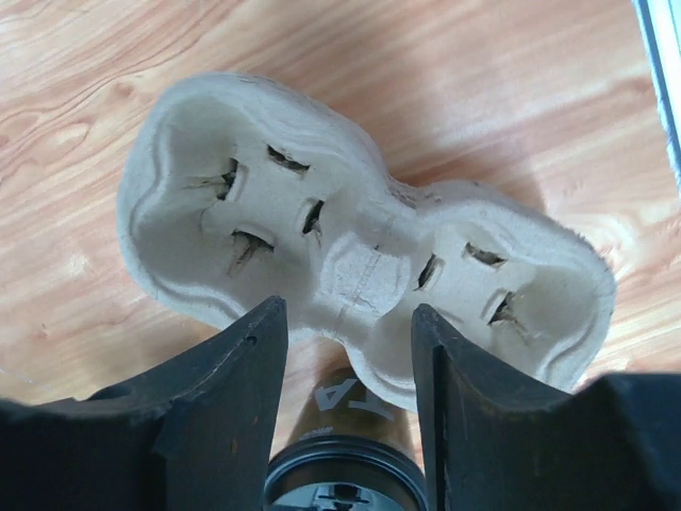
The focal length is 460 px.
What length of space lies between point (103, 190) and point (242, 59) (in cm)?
11.7

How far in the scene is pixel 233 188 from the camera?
228 millimetres

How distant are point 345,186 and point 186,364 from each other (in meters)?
0.133

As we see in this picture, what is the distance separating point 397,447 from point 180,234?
0.149m

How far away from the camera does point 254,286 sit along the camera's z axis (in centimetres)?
21.8

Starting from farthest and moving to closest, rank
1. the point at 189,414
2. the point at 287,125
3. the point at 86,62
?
1. the point at 86,62
2. the point at 287,125
3. the point at 189,414

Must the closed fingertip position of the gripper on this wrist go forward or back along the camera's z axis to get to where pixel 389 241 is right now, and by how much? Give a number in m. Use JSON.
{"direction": "forward", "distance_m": 0.045}

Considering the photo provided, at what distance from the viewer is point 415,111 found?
246 mm

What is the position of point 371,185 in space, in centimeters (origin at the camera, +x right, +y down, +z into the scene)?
(1.3, -2.8, 18.4)

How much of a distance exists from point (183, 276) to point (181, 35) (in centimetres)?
13.3

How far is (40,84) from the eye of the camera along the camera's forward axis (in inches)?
10.43

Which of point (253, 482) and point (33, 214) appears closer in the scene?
point (253, 482)

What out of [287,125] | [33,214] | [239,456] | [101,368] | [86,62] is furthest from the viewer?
[101,368]

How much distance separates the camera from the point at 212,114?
0.192m

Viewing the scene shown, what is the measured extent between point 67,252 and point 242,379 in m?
0.254

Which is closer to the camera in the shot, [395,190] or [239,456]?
[239,456]

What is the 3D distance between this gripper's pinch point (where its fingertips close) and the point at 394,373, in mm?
80

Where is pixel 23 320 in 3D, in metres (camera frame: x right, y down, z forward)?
(-0.217, 0.045, 0.324)

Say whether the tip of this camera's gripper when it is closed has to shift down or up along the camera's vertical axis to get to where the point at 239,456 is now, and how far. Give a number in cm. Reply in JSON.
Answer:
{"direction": "down", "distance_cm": 2.6}

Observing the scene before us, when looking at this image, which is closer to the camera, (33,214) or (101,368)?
(33,214)

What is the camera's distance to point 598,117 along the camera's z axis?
0.237m

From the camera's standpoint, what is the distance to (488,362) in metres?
0.091

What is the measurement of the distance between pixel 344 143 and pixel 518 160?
122mm

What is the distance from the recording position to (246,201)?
0.764 feet

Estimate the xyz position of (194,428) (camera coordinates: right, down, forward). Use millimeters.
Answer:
(-23, 28, 74)

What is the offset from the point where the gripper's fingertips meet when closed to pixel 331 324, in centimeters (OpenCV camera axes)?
(-0.6, 1.4, 6.1)

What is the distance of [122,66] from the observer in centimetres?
25.6
